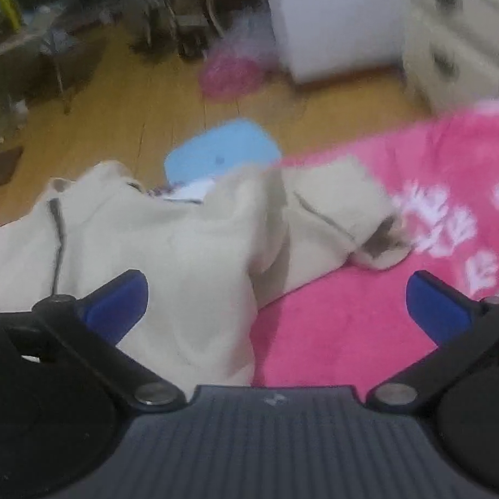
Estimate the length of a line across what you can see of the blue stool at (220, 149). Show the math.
True size ≈ 26.3 cm
Edge pixels: (163, 165), (271, 136)
Size in pixels = √((271 − 163)² + (165 − 136)²) = 112 px
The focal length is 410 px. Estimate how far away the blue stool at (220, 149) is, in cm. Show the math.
Depth = focal length × true size / size in pixels = 410 × 26.3 / 112 = 96.3 cm
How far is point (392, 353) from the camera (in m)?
0.308
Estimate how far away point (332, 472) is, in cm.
4.1
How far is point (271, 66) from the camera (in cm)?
154.0
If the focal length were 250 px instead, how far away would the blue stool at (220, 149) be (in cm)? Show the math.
Depth = focal length × true size / size in pixels = 250 × 26.3 / 112 = 58.7 cm
